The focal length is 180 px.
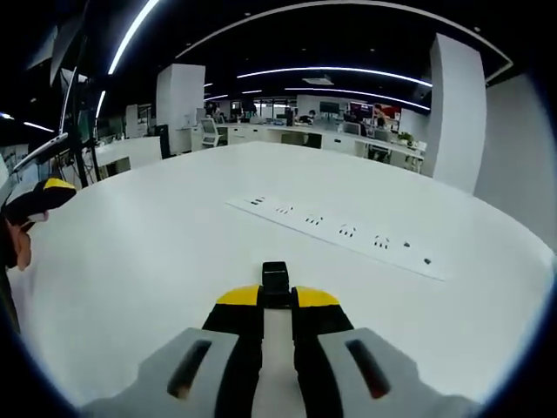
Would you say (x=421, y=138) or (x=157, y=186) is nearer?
(x=157, y=186)

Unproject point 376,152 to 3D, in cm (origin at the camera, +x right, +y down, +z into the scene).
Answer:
(203.5, -118.0, 329.3)

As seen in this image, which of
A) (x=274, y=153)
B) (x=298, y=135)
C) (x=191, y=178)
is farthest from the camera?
(x=298, y=135)

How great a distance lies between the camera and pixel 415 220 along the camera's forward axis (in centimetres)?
24.2

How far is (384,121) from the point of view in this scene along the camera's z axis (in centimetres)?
397.2

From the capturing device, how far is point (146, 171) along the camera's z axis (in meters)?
0.43

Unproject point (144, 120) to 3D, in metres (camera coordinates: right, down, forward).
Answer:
(-3.949, -2.648, 3.927)

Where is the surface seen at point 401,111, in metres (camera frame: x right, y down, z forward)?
(3.350, -2.676, 3.622)

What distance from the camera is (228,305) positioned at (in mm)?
83

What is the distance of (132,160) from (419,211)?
2.19 m

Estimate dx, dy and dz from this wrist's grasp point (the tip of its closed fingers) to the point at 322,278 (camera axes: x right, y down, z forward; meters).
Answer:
(0.027, 0.003, 0.020)

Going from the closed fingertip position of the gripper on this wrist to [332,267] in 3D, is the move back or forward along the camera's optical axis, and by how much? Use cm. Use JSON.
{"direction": "forward", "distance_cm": 3.1}

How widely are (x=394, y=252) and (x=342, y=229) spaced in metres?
0.07

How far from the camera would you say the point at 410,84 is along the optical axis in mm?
2945

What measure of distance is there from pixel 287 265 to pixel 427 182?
2.071 ft

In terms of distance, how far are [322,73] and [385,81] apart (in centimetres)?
175.8

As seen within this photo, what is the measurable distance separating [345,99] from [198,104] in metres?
3.92

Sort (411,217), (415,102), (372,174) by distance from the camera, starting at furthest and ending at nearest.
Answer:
(415,102) → (372,174) → (411,217)

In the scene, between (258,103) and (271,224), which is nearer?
(271,224)

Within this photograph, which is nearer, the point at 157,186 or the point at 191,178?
the point at 157,186

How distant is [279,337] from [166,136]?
4.79m

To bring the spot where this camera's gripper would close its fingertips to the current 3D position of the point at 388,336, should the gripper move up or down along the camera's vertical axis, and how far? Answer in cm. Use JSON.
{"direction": "down", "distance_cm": 3.4}

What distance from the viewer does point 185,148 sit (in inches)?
151.33

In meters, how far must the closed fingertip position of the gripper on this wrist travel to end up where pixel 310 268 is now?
0.04

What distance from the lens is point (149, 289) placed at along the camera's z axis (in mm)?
117

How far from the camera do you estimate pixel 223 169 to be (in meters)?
0.43

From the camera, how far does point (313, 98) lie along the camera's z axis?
14.095 ft
